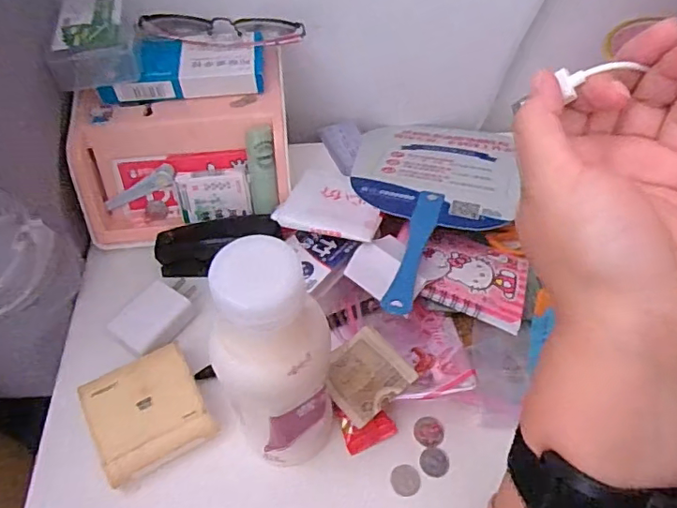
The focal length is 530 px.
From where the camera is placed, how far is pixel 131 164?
436mm

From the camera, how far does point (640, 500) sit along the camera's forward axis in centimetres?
20.6

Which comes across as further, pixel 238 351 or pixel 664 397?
pixel 238 351

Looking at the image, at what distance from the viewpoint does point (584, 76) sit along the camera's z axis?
0.242 m

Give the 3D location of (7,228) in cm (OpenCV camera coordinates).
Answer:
(-20.8, -1.6, 33.5)

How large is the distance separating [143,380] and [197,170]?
17.6cm

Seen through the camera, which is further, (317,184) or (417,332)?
(317,184)

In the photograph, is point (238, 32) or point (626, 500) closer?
point (626, 500)

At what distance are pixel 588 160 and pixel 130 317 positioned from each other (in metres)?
0.319

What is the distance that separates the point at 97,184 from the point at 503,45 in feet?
1.248

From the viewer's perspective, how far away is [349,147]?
0.532m

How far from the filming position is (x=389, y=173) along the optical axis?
1.547 feet

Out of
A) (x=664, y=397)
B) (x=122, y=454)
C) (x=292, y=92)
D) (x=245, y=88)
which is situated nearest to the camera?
(x=664, y=397)

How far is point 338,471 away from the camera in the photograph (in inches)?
13.38

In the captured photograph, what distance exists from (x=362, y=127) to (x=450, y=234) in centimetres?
18.1

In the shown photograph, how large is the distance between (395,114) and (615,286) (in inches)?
15.42

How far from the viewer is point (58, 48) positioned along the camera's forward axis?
40.1 centimetres

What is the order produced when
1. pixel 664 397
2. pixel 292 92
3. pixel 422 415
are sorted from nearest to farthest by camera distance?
pixel 664 397, pixel 422 415, pixel 292 92

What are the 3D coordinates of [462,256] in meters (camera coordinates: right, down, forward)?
(0.097, 0.002, 0.416)

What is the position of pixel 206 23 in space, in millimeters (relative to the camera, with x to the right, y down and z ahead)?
(-111, -194, 448)

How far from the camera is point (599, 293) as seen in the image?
0.202 m

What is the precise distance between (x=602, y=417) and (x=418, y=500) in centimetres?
16.7

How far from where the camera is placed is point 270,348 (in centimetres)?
23.6
